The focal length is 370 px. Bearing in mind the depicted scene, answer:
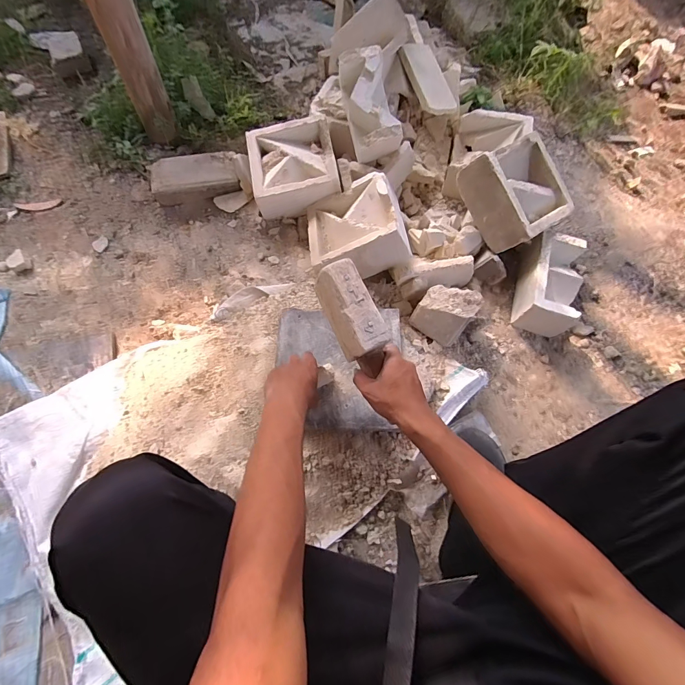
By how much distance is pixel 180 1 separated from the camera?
1196mm

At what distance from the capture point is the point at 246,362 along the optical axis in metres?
0.706

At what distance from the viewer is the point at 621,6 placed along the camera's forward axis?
1.544 meters

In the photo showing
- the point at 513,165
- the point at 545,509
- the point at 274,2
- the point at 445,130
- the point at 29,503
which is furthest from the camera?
the point at 274,2

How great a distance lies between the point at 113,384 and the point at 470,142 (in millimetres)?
1048

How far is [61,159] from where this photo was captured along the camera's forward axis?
1014mm

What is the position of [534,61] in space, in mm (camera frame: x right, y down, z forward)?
(573, -836, 1091)

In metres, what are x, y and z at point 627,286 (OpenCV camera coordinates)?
(0.668, -0.131, 0.858)

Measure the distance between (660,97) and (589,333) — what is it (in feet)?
4.520

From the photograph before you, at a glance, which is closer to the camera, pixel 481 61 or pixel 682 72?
pixel 481 61

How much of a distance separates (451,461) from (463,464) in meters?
0.013

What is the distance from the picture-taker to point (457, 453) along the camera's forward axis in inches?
17.05

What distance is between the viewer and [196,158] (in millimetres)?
924

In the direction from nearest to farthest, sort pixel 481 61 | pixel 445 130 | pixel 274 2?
pixel 445 130 < pixel 481 61 < pixel 274 2

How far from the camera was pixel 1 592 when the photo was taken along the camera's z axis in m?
0.596

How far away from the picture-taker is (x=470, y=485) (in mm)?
405

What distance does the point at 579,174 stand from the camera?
982 mm

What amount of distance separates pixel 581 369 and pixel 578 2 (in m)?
1.555

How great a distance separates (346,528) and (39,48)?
1.689 m

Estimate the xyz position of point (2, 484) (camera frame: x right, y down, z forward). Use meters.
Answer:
(-0.600, 0.251, 0.646)

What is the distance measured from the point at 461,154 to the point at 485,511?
3.047ft

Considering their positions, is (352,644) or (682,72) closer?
(352,644)
